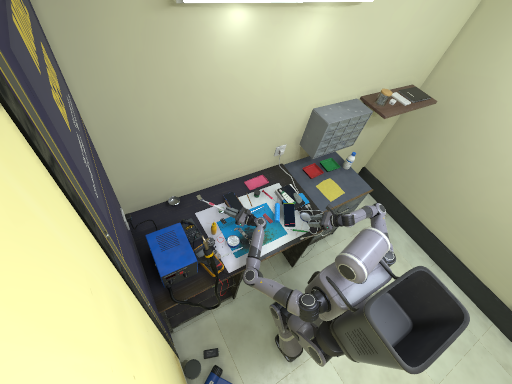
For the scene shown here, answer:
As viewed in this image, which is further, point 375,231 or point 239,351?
point 239,351

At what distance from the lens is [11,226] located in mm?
153

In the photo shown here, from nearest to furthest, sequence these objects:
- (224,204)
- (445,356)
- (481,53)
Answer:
(224,204) → (481,53) → (445,356)

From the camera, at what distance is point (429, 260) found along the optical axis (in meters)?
2.502

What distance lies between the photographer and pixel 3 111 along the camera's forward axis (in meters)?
0.207

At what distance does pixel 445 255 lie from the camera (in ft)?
7.815

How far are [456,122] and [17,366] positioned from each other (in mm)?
2596

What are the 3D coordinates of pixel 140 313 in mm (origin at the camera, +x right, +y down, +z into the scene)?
(-266, 280, 597)

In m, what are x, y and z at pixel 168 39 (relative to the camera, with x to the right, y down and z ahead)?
(-0.308, -0.536, 0.910)

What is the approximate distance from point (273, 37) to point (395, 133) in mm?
1847

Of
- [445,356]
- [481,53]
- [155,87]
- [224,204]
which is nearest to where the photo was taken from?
[155,87]

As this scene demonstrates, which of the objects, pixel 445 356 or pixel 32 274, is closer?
pixel 32 274

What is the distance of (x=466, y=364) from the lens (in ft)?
6.477

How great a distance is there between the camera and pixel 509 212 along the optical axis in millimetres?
1901

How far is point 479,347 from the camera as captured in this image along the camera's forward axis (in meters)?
2.068

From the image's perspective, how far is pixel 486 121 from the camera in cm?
185.1

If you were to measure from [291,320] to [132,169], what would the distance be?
119.5cm

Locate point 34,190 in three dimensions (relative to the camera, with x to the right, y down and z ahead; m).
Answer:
(-0.181, -0.001, 0.212)

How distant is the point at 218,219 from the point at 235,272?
33.5cm

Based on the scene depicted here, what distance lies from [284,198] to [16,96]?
1.475m

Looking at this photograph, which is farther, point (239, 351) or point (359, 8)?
point (239, 351)

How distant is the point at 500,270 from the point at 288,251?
1.689 meters

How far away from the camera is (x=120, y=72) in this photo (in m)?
0.910
